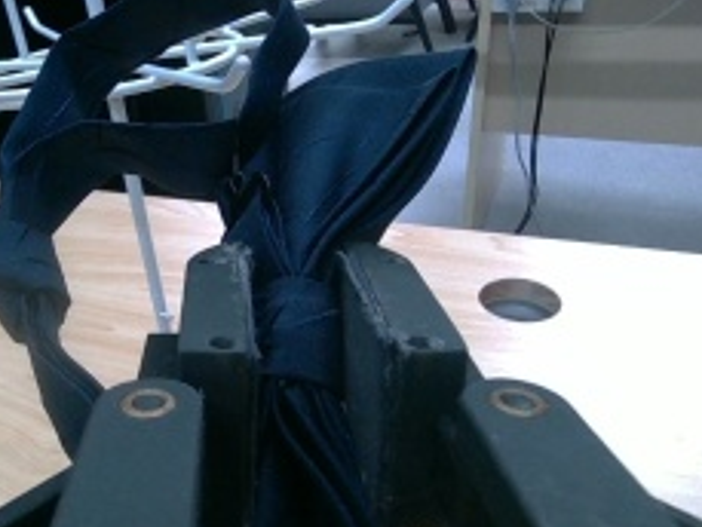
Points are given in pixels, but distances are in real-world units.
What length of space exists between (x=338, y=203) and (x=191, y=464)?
6.3 centimetres

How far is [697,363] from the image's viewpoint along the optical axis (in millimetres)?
397

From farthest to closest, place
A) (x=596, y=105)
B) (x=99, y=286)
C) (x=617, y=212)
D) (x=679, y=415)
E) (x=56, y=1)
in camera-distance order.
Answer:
(x=617, y=212), (x=596, y=105), (x=56, y=1), (x=99, y=286), (x=679, y=415)

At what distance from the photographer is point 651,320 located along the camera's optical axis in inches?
16.97

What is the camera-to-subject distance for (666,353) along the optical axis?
15.89 inches

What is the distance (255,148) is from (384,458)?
0.073 meters

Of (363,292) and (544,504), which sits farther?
(363,292)

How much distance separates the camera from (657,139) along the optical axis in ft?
4.827

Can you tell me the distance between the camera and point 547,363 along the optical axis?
398 millimetres

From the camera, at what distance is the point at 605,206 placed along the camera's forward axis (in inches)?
75.40

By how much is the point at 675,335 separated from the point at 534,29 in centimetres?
111.7

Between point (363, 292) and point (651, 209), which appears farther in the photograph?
point (651, 209)

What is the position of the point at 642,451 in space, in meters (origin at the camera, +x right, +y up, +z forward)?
(0.136, -0.090, 0.342)

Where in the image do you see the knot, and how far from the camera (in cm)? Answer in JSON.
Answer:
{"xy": [298, 317], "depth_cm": 9.8}

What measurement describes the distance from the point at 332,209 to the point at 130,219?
487mm

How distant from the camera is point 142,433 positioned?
6.3 centimetres

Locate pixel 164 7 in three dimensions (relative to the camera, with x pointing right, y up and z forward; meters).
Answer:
(-0.041, 0.056, 0.141)

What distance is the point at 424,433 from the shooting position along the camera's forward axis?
0.261 ft
